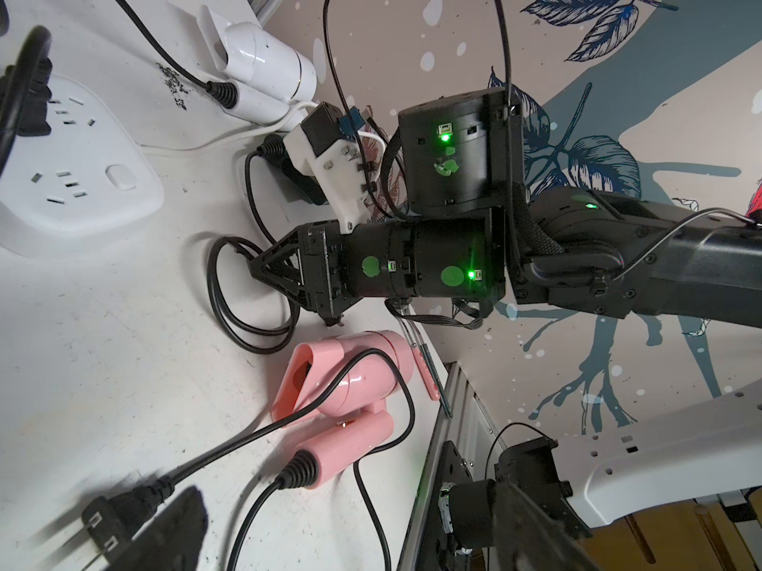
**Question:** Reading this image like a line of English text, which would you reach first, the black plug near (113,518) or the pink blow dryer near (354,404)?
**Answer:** the black plug

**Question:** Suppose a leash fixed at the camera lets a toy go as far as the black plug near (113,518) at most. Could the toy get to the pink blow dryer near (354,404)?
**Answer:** no

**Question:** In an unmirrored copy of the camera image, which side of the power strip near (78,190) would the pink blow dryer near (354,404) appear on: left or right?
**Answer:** right

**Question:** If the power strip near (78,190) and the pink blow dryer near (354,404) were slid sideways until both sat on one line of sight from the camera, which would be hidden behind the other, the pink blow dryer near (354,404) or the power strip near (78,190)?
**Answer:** the pink blow dryer

